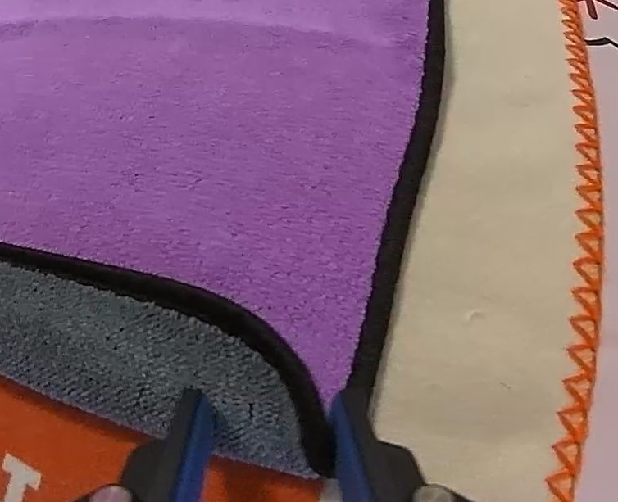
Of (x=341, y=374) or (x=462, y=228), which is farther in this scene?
(x=462, y=228)

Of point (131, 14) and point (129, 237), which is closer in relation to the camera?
point (129, 237)

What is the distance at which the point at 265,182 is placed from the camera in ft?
0.543

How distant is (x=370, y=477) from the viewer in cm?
8.2

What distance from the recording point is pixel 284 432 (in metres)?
0.120

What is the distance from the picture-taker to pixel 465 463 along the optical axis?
0.422 feet

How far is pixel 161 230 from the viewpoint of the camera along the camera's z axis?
6.32 inches

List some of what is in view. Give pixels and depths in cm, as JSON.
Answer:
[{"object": "grey underside", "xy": [71, 315], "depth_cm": 13.5}, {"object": "stitched black hem", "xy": [420, 168], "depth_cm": 16.5}]

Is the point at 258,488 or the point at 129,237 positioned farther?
the point at 129,237

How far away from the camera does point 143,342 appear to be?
12.9 cm

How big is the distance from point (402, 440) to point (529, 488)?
4.2cm

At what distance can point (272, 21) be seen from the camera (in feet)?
0.654

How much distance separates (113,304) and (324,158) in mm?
83

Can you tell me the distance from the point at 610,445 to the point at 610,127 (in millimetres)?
123

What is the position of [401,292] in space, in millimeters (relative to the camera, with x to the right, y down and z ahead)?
(28, 13, 151)

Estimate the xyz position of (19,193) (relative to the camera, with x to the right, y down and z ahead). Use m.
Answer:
(-0.113, -0.024, 0.172)

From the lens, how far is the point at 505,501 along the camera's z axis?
123 mm

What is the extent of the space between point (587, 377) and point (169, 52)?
0.657 feet
